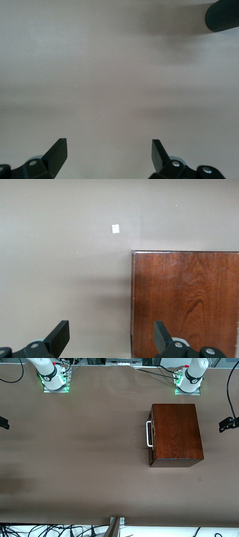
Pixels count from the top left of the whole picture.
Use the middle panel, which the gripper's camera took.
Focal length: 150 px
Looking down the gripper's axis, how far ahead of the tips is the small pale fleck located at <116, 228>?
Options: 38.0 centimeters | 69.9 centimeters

38.0 centimeters

